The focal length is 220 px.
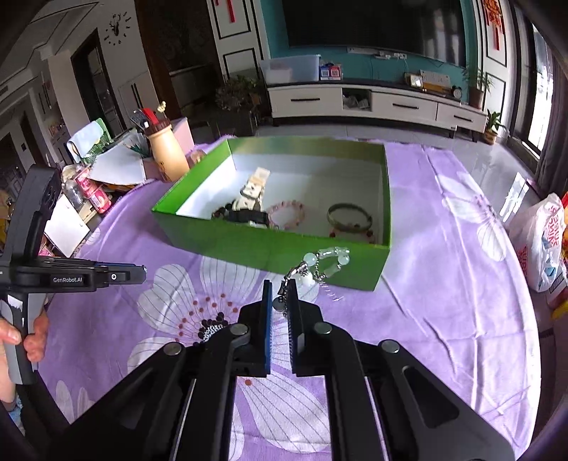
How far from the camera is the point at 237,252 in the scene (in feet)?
0.79

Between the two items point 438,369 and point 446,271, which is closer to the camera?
point 438,369

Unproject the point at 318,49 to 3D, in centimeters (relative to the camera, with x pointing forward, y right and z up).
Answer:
(141.9, 33.1, 160.3)

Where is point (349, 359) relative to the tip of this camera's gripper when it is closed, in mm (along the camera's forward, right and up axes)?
(-72, 20, -3)

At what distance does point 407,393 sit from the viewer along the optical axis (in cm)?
3.9

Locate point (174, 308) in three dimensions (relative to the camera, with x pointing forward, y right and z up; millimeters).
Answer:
(228, -127, -93)

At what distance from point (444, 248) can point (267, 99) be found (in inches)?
74.77

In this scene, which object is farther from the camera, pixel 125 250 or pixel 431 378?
pixel 125 250

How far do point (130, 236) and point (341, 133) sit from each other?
1.63 metres

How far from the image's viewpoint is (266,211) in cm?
32.2

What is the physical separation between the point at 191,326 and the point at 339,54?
2.14 m

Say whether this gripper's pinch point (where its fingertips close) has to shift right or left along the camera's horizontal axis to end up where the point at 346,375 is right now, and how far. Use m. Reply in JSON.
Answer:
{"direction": "right", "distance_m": 0.018}

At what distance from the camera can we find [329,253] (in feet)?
0.47

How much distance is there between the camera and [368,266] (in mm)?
182

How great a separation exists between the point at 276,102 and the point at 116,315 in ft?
6.02

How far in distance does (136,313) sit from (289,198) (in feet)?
0.92

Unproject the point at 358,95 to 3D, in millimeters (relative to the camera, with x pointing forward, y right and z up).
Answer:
(1493, 652, 1131)

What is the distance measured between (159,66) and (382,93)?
2460 mm

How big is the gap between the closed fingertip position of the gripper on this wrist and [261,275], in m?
0.12

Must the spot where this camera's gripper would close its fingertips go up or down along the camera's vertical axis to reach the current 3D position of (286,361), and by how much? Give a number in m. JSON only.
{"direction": "down", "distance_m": 0.084}

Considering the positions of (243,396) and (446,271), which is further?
(446,271)

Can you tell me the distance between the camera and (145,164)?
440 mm

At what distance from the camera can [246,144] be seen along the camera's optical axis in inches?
14.52

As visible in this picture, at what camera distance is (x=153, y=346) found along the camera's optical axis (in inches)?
7.59

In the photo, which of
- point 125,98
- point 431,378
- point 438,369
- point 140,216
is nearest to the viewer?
point 431,378

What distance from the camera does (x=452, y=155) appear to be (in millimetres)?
391

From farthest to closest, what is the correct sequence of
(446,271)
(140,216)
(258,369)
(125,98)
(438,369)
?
(125,98) → (140,216) → (446,271) → (438,369) → (258,369)
